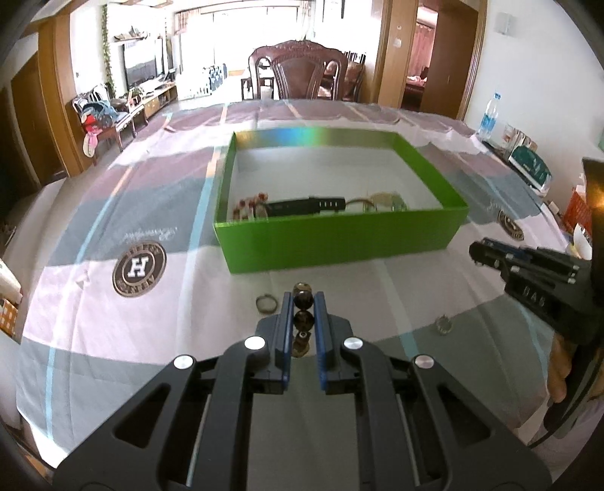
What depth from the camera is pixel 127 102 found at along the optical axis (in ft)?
6.84

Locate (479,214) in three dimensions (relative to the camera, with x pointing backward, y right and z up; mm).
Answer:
(-334, 325, 46)

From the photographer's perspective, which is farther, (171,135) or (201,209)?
(171,135)

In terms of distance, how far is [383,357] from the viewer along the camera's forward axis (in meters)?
0.07

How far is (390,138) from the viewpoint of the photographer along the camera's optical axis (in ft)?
1.18

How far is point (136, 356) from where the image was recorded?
0.16m

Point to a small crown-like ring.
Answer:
(444, 325)

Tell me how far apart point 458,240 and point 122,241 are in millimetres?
483

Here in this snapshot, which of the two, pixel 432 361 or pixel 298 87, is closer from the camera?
pixel 432 361

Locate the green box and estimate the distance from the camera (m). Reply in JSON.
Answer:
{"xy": [340, 246], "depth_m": 0.226}

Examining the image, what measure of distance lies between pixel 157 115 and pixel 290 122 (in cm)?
395.9

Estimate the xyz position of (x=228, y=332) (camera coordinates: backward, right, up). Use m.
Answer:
(-0.191, -0.067, -0.085)

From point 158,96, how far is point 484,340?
474.0 centimetres

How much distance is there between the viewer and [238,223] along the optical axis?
0.18 meters

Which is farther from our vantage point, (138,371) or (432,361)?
(138,371)

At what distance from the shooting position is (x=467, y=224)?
12.27 inches

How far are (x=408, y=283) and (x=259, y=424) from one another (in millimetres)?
206

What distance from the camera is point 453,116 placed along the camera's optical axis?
2.21 m

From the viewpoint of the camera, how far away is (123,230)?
266 millimetres
